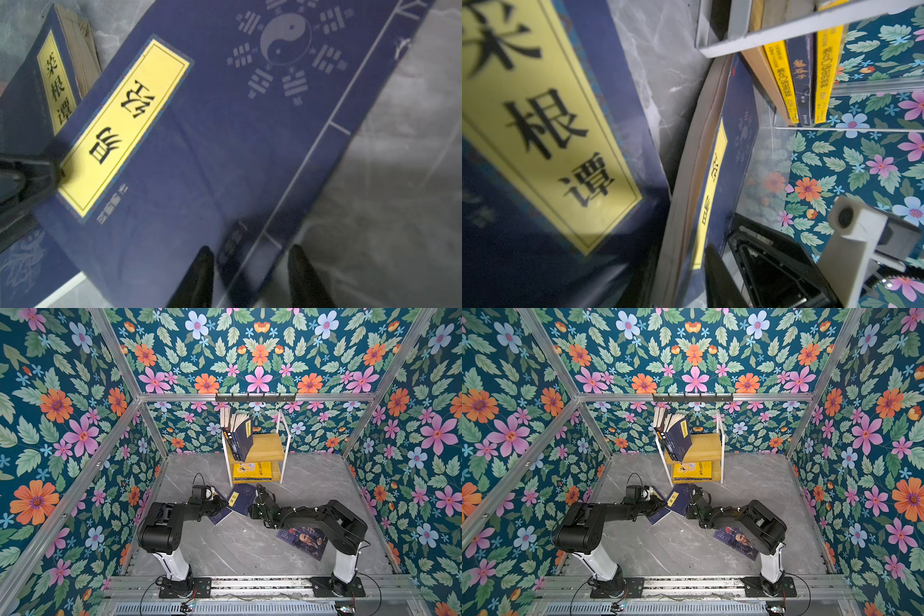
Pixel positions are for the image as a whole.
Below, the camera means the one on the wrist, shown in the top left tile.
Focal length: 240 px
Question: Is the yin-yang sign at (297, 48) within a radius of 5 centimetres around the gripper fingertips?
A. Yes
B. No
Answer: B

